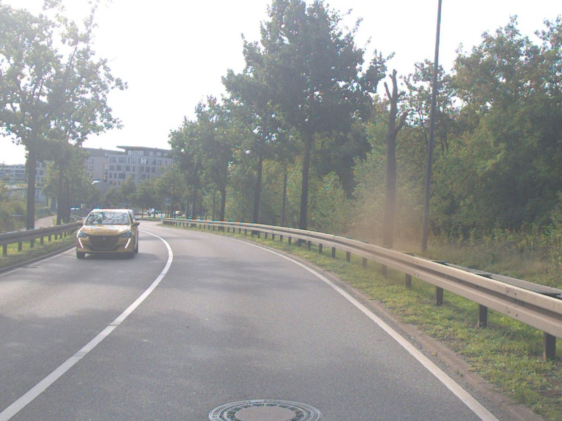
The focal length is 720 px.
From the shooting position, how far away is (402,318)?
31.8 feet

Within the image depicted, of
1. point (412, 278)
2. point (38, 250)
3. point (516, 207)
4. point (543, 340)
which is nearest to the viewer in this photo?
point (543, 340)

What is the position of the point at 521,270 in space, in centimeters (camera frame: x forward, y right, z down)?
(1697, 576, 136)

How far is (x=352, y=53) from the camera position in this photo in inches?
1042

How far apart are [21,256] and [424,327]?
1470 centimetres

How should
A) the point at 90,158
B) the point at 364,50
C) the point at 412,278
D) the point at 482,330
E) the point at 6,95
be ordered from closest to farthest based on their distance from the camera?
the point at 482,330 < the point at 412,278 < the point at 6,95 < the point at 364,50 < the point at 90,158

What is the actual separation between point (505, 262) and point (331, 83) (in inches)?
491

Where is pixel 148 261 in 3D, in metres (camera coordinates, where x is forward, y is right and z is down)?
(20.98, -3.82, 1.42)

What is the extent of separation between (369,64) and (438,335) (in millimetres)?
21600

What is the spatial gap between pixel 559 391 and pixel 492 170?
29.7 metres

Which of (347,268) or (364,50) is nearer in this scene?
(347,268)

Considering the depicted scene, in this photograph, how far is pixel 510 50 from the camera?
127ft

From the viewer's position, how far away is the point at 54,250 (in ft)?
80.2

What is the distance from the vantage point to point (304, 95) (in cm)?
2860

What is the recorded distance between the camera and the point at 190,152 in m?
53.9

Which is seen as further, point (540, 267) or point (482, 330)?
point (540, 267)

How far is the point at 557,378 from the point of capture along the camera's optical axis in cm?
606

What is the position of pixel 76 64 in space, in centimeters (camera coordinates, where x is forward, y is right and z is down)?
(2585, -728, -495)

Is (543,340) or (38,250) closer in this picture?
(543,340)

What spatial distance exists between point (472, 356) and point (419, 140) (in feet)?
136

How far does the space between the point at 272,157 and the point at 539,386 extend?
35.5 m

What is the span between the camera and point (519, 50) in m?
40.1

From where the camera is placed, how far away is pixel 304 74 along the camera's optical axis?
28703 mm
